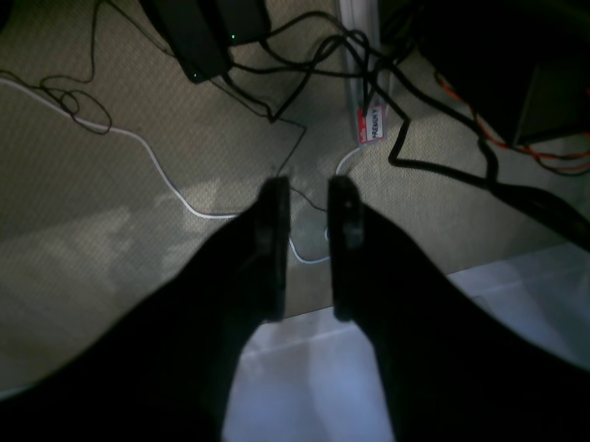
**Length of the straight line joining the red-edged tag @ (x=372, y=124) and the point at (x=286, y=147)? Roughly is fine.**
13 centimetres

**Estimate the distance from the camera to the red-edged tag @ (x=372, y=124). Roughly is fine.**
48 centimetres

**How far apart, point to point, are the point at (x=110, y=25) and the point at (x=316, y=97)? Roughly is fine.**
24 centimetres

